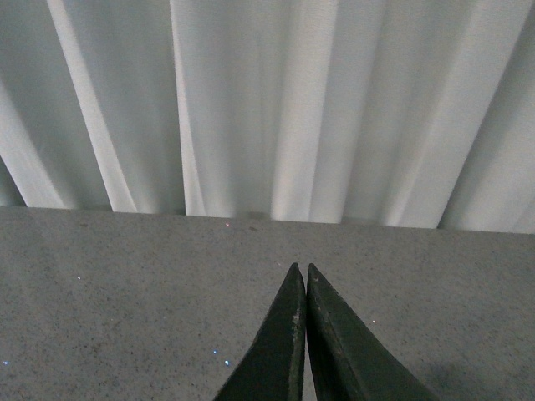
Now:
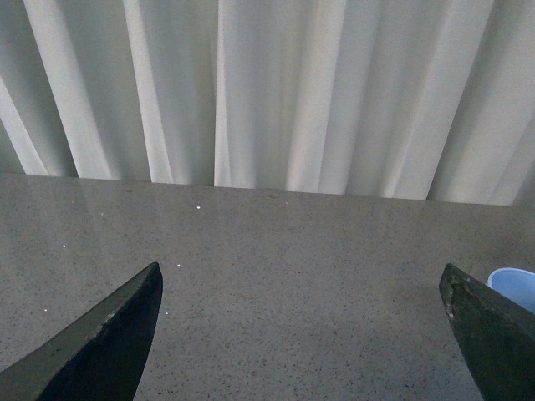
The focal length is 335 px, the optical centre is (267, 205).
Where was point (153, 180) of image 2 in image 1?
[113, 210]
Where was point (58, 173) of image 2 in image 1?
[1, 203]
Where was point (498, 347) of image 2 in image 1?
on the gripper
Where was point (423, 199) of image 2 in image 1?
[434, 227]
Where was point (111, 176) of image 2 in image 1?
[64, 206]
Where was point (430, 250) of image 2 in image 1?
[446, 304]
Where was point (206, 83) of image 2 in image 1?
[167, 95]
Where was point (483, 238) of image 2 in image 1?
[511, 284]
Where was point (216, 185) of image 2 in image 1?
[188, 214]
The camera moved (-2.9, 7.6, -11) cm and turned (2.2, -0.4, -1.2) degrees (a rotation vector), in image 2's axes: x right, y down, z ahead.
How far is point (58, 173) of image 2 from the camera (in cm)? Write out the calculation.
In image 1: (1, 203)
Lens distortion: small
With the camera's turn undone = (1, 203) rotated by (-2.2, 0.4, 1.2) degrees = (5, 210)
Shift in x = 5 - 58 = -53 px
Pixels from centre = 5 - 267 = -262 px
Depth = (focal length × move right - pixels from centre × move ahead) / shift = (335 × (-2.9) - (-262) × (-11)) / (-53) = (-971.5 - 2882) / (-53) = -3853.5 / (-53) = 72.7 cm
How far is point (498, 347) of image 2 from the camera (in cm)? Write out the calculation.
In image 1: it moves with the camera, so can't triangulate
Estimated depth ≈ 7.7 cm
